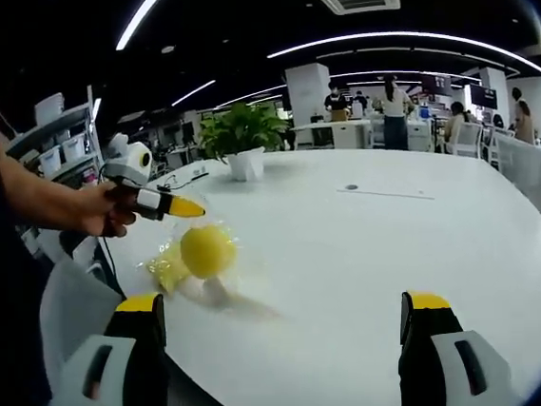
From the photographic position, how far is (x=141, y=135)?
4894 mm

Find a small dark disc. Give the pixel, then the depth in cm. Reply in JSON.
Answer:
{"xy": [351, 186], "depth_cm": 57.6}

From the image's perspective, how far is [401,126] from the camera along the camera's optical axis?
2.085m

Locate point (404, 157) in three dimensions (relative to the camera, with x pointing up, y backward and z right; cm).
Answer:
(21.8, -76.2, 61.7)

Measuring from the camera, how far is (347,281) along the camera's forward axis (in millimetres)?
264

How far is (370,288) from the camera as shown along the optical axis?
240mm

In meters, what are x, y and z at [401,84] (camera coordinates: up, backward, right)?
(3.960, -4.643, 4.196)

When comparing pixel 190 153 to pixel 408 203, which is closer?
pixel 408 203

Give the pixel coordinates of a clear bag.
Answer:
[188, 261]

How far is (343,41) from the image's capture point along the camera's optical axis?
3246 millimetres

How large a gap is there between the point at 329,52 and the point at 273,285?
5.604 metres

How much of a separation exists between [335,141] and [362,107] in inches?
102.10

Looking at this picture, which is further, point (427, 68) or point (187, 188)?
point (427, 68)

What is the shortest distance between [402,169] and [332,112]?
3537 mm

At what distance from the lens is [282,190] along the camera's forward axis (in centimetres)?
65.3

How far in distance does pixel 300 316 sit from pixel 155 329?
21.0 centimetres

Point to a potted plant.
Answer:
[240, 141]

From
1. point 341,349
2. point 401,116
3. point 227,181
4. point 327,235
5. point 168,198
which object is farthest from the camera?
point 401,116

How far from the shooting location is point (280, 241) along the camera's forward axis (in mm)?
402

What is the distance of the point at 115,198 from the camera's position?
234mm
